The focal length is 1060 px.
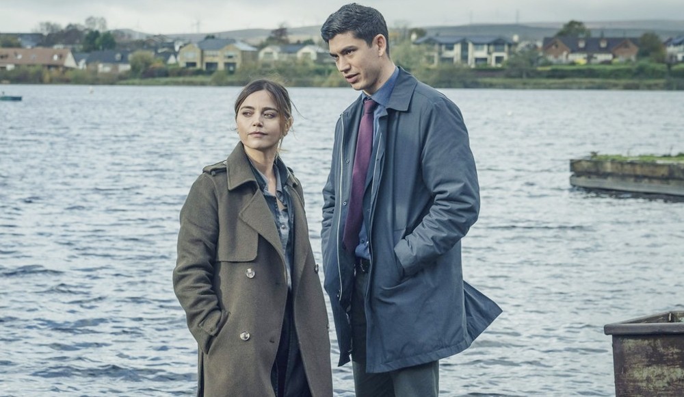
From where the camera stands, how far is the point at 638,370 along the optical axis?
4703mm

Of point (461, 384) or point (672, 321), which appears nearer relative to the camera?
point (672, 321)

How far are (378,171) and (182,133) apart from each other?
57186mm

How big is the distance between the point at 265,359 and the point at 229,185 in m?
0.71

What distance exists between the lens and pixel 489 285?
14.3 meters

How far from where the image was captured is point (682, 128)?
66562 millimetres

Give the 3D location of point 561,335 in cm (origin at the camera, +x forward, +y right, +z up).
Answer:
(1127, 235, -146)

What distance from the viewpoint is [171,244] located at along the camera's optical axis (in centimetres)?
1816

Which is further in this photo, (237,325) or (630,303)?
(630,303)

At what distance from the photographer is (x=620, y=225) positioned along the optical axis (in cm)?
2072

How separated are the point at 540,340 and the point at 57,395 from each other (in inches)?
195

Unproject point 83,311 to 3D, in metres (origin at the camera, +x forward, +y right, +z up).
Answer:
(12.55, -3.07, -1.34)

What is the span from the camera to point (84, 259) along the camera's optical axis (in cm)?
1645

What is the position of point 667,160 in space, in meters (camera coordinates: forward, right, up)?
(24.45, 7.53, 0.88)

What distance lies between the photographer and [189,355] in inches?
411

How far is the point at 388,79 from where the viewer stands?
454cm

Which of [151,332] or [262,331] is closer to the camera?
[262,331]

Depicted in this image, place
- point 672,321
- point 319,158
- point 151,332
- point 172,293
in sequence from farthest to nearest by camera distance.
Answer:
point 319,158, point 172,293, point 151,332, point 672,321

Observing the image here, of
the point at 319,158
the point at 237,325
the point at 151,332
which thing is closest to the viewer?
the point at 237,325

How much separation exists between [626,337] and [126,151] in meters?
41.8

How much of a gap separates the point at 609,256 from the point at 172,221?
8.94 meters

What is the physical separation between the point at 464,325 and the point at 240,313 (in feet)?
3.25

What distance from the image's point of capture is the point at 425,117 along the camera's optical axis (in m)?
4.40
